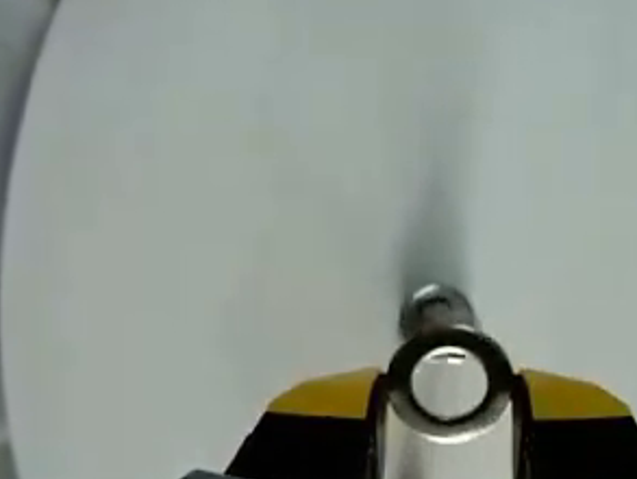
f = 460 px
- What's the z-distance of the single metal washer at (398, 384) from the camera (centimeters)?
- 12.4 centimeters
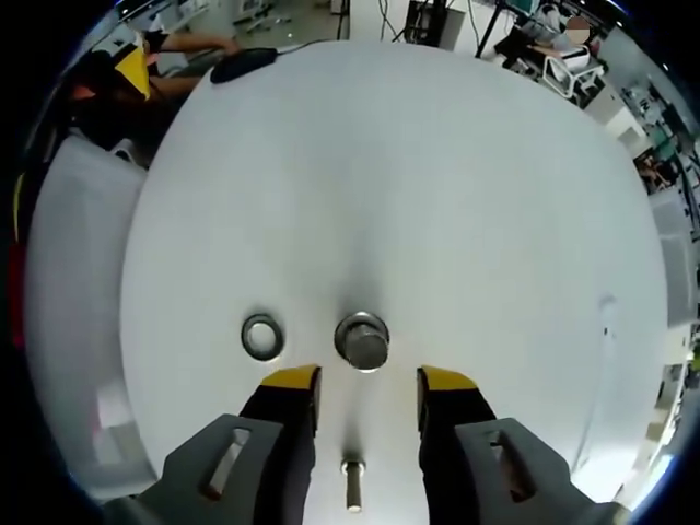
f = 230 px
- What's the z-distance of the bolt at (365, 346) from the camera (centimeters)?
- 9.1 centimeters
